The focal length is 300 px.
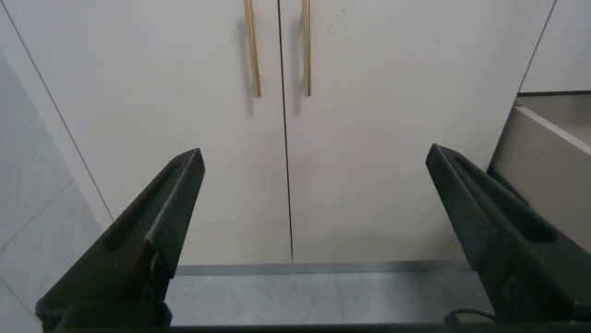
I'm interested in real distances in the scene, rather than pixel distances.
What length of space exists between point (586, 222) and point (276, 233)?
55.0 centimetres

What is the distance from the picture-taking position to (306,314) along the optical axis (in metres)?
0.793

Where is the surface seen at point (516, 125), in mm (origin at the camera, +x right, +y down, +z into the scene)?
(405, -85, 544)

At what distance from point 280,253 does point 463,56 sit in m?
0.570

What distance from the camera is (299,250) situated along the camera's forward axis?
749 millimetres

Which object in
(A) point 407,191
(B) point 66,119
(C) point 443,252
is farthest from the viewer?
(C) point 443,252

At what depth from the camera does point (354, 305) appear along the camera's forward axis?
2.644ft

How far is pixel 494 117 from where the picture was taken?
0.540 meters

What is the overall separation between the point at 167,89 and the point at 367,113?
1.132ft

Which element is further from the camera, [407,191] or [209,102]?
[407,191]

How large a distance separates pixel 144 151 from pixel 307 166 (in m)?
0.316

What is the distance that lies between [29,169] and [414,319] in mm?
883

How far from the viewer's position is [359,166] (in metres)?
0.599

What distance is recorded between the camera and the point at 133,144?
0.565 m

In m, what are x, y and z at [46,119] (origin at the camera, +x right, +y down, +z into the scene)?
(-0.448, -0.093, 0.533)

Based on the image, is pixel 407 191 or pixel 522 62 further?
pixel 407 191

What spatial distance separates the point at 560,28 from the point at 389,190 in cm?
37.9

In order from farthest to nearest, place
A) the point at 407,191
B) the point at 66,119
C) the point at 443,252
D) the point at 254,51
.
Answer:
the point at 443,252 → the point at 407,191 → the point at 66,119 → the point at 254,51

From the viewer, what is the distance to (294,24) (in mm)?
447

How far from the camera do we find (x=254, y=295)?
0.833m

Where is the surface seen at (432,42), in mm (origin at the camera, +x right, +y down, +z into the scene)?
(213, -201, 463)

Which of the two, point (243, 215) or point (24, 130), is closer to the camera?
point (24, 130)

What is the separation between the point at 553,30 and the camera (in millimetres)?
455
